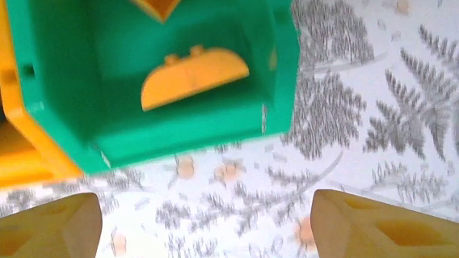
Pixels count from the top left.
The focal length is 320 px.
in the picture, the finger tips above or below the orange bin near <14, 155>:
below
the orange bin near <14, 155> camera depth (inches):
6.8
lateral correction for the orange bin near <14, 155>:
left
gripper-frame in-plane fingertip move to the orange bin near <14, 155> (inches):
left 4.1 / down 1.4
